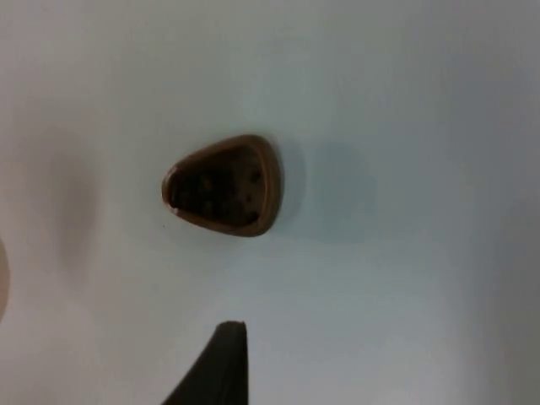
closer one? the spot at pixel <254, 316> / the spot at pixel <506, 327>
=> The spot at pixel <506, 327> is closest.
Give the depth of the spot at pixel <214, 254> relative to the camera. [centimeters]
=> I'd estimate 41.0 cm.
Check: the spot at pixel <529, 224> nearer than 20 cm to camera?
=> No
Under 28 cm from the camera, the spot at pixel <225, 159>?
=> No
Give me the range from the camera to the spot at pixel <512, 132>. [centimeters]
=> 35.2 cm from the camera.
